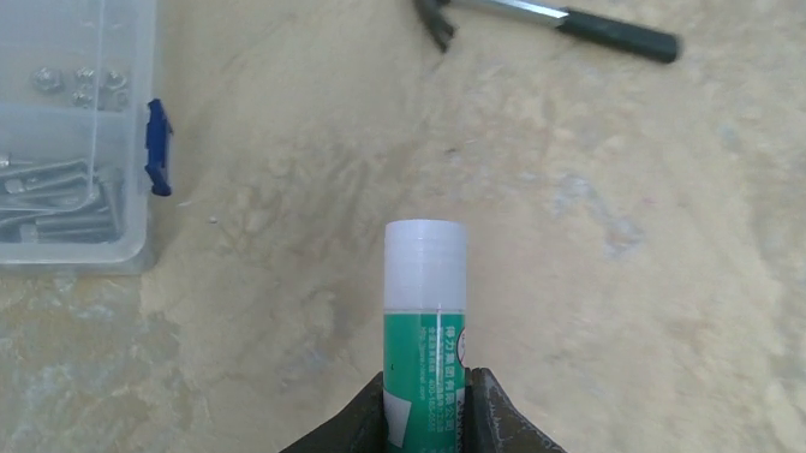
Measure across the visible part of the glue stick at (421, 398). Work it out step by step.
Physical size ≈ 1.7 cm
Edge pixels: (384, 398), (462, 398)
Apparent size = 462 - 384 = 78 px
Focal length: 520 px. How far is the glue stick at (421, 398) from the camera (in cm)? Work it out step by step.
Distance from the camera = focal length * physical size / apparent size = 520 * 1.7 / 78 = 11.3 cm
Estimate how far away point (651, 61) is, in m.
0.32
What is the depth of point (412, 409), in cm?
11.1
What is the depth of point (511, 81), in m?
0.28
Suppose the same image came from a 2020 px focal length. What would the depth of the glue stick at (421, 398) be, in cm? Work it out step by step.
Distance from the camera = focal length * physical size / apparent size = 2020 * 1.7 / 78 = 44.0 cm
